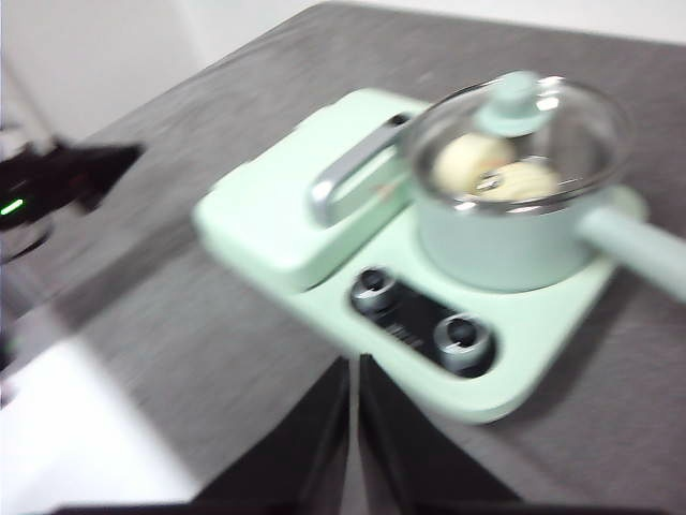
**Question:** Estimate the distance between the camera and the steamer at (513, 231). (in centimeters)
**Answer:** 32.9 cm

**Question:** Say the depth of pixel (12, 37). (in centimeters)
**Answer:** 123.8 cm

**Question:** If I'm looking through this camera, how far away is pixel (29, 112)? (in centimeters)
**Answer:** 134.0 cm

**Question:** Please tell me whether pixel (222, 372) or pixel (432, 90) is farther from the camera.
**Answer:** pixel (432, 90)

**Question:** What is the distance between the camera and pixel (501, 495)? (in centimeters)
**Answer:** 6.8 cm

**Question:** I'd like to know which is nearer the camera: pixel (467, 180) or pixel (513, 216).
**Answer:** pixel (513, 216)

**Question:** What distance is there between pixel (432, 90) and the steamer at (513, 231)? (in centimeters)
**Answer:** 44.5 cm

